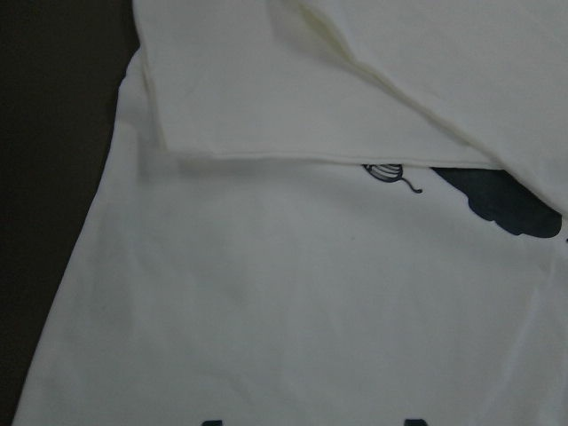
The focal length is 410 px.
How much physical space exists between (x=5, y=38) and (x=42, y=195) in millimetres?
85

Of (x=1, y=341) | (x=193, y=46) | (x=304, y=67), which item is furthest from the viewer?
(x=304, y=67)

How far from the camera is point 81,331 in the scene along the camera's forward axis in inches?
8.33

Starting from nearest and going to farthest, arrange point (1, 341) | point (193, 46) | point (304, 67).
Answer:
point (1, 341)
point (193, 46)
point (304, 67)

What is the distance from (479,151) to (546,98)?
8.3cm

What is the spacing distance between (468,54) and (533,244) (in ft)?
0.484

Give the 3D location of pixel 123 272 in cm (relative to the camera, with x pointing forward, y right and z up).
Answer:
(22.0, -8.5, -3.1)

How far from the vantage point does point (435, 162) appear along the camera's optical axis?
28.4 centimetres

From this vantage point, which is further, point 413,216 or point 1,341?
point 413,216

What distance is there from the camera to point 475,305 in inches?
11.10

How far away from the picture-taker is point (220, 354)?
230 mm

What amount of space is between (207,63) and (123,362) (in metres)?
0.174

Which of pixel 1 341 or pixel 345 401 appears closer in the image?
pixel 1 341

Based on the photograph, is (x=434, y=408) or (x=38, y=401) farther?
(x=434, y=408)

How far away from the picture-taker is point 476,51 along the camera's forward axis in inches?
12.04

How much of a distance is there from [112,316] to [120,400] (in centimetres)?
4.3

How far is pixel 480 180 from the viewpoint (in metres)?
0.295

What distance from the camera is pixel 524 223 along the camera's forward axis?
0.302 m

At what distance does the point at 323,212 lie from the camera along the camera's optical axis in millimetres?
257

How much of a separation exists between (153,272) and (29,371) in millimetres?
75

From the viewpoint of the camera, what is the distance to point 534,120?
1.029ft

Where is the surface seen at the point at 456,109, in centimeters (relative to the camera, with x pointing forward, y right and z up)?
(29.4, 12.3, 7.5)

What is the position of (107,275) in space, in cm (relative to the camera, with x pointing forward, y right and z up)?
(21.7, -9.3, -3.2)
